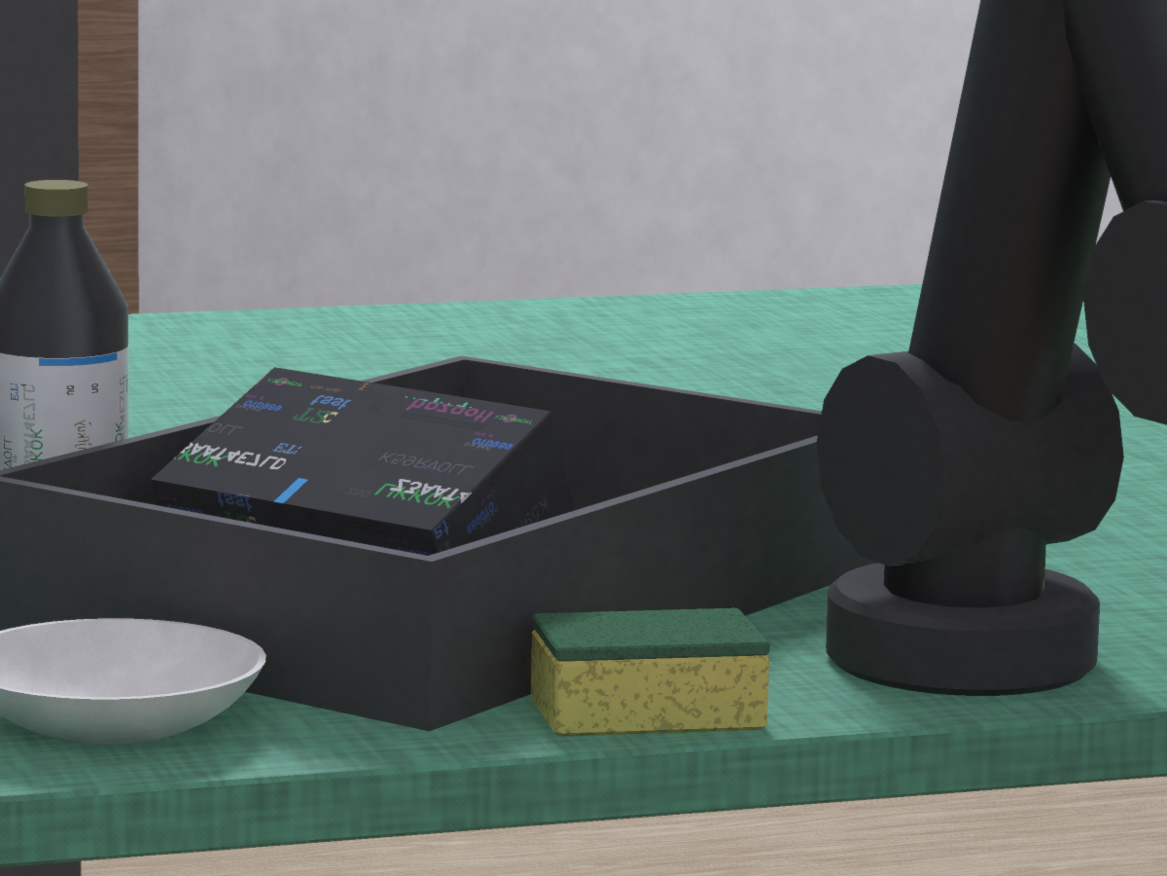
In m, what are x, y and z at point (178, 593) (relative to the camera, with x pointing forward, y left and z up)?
(1.914, 0.180, -0.069)

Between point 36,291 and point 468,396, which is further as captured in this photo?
point 468,396

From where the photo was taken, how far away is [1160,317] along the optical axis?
181.6 cm

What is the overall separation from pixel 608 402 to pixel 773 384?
0.395 meters

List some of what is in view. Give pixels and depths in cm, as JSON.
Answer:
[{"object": "sponge", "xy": [650, 672], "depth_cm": 184.1}]

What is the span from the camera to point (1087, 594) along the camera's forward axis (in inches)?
77.29

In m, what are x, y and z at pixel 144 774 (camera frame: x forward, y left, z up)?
(1.774, 0.181, -0.139)

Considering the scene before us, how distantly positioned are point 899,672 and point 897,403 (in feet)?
0.395

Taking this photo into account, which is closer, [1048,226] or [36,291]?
[1048,226]

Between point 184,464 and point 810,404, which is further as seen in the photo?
point 810,404

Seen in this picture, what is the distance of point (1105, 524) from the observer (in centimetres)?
225.7

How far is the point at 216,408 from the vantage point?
2.501 meters

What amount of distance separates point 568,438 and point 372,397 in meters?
0.225

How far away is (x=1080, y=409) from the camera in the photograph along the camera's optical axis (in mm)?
1934

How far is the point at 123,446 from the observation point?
204.7cm

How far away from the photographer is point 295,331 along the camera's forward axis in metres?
2.741

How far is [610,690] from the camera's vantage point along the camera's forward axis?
1.840 meters

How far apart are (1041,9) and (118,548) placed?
0.476m
